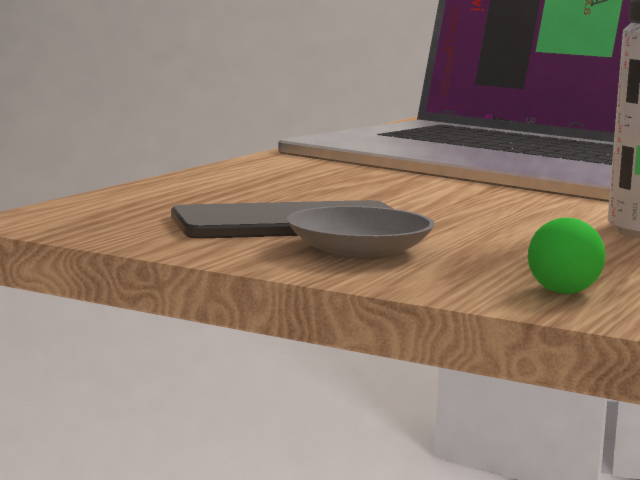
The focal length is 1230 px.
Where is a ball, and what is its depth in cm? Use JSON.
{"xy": [566, 255], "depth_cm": 62.2}
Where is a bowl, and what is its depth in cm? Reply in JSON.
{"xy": [360, 225], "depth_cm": 75.7}
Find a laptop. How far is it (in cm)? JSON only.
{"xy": [505, 100], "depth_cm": 121.4}
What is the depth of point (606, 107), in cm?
115.1
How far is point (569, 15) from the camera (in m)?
1.182
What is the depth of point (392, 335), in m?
0.620
